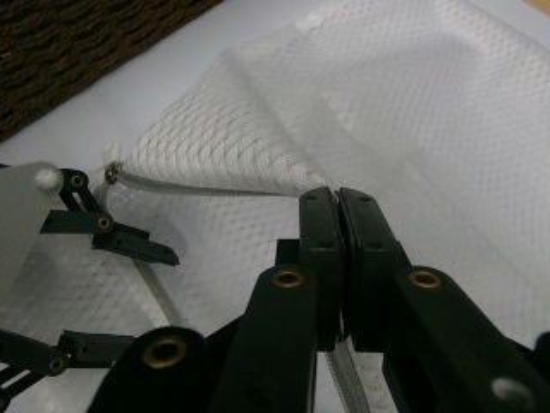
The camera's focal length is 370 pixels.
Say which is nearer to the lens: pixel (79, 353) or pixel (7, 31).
The nearer one is pixel (79, 353).

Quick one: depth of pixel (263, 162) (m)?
Maybe 0.155 metres.

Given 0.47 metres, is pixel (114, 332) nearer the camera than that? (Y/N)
Y

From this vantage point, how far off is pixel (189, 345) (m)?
Its depth is about 0.060 metres.

